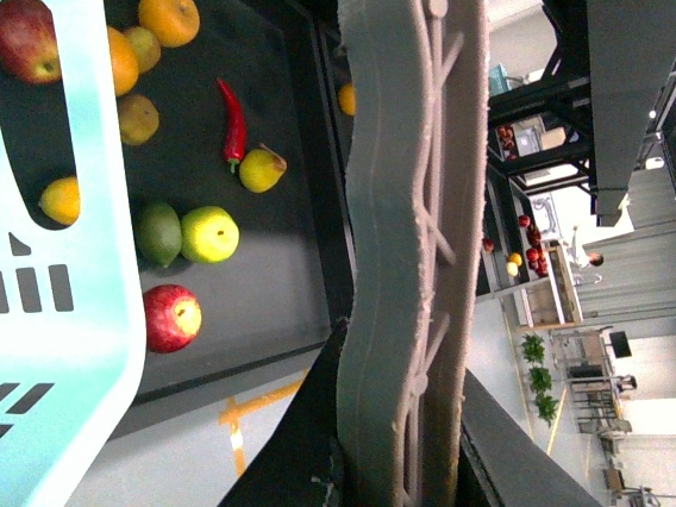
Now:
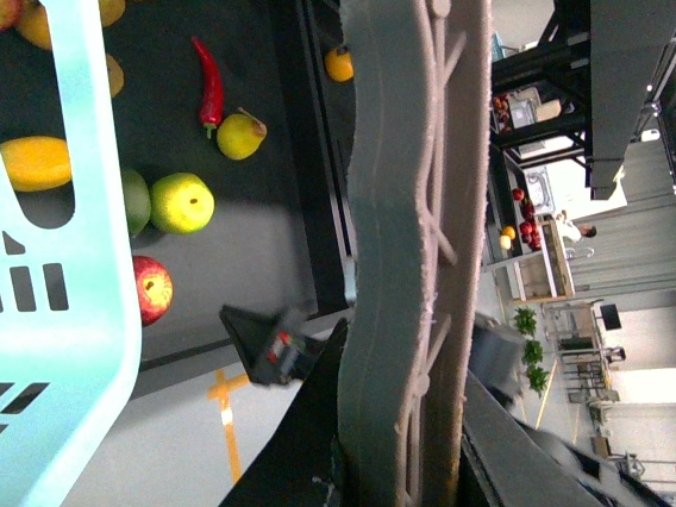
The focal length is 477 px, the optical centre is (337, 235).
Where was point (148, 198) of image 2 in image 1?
[179, 230]
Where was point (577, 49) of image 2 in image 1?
[578, 90]
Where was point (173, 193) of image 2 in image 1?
[201, 225]
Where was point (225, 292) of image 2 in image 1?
[246, 318]
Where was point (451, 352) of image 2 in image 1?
on the gripper
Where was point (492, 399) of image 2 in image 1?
on the gripper
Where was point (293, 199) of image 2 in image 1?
[309, 229]
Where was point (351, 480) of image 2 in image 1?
on the gripper
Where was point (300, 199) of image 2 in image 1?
[315, 229]
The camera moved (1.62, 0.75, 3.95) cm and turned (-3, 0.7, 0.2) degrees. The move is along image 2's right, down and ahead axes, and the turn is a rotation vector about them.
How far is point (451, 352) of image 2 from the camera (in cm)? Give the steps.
Match in image 1: it moves with the camera, so can't triangulate
Depth ≈ 6.8 cm
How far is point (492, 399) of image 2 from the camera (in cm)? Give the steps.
Match in image 1: it moves with the camera, so can't triangulate
Depth ≈ 7.5 cm
